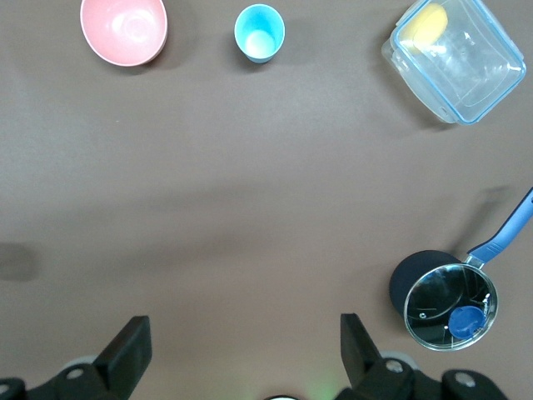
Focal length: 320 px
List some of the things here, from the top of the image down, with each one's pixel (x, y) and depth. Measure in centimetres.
- yellow object: [429, 25]; 51.4 cm
- pink bowl: [122, 32]; 53.9 cm
- blue cup: [259, 32]; 54.9 cm
- clear plastic container: [455, 57]; 52.6 cm
- glass pot lid: [450, 307]; 59.6 cm

